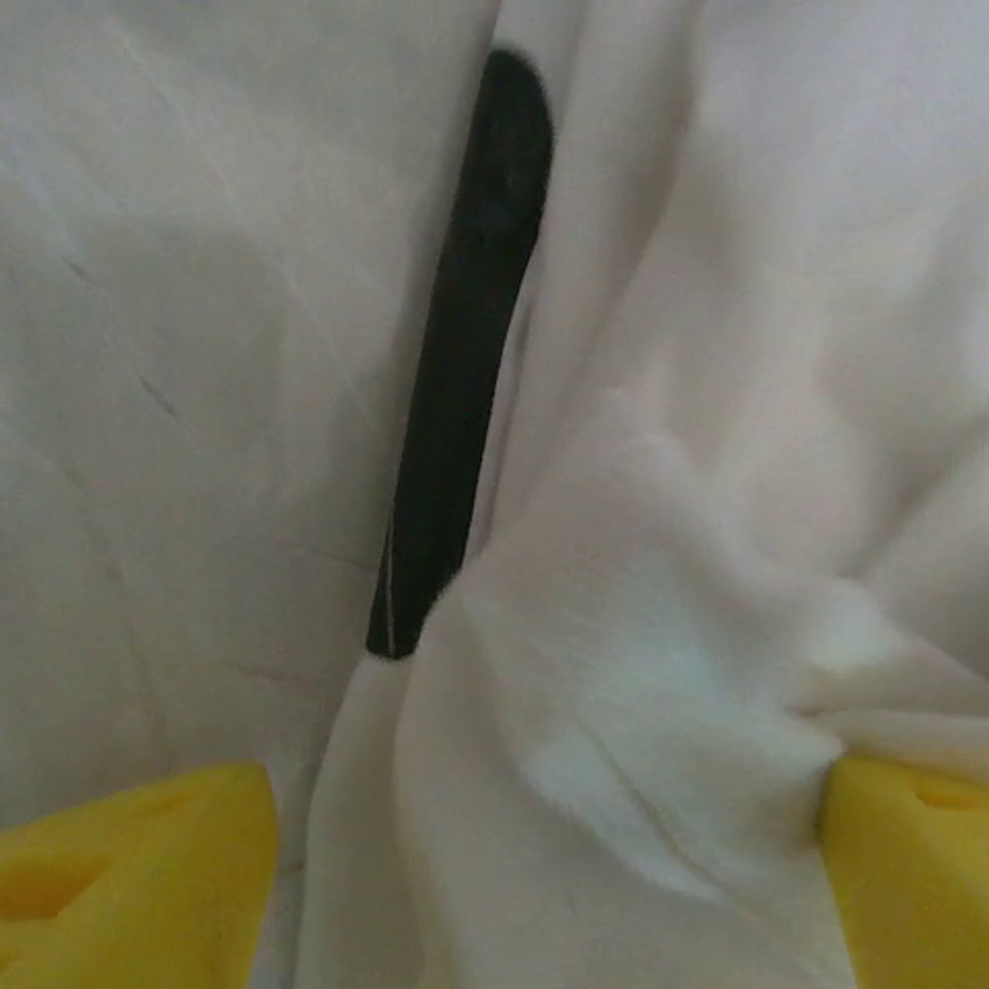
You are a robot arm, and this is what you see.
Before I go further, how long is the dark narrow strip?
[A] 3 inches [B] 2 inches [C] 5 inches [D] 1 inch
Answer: [A]
